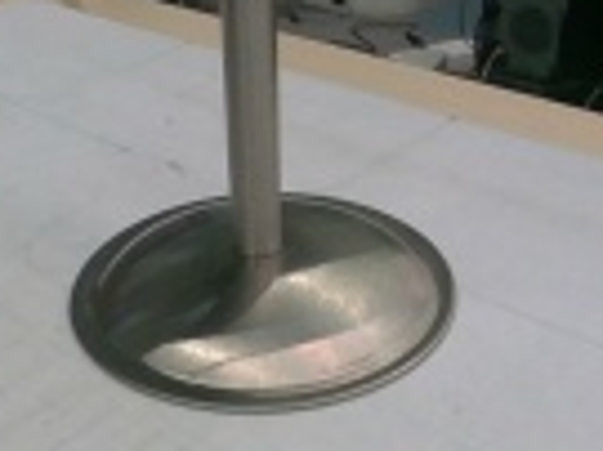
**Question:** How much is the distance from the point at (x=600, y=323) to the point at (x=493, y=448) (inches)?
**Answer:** They're about 3.2in apart.

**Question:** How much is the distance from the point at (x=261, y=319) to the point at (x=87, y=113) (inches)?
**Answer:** They're about 9.3in apart.

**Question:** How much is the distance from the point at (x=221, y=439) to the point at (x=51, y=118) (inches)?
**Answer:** They're about 11.2in apart.

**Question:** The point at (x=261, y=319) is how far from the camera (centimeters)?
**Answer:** Approximately 35.3cm.

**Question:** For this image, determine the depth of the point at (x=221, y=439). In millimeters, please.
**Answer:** It's about 309mm away.

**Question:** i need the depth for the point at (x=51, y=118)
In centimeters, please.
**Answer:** Somewhere near 53.5cm.

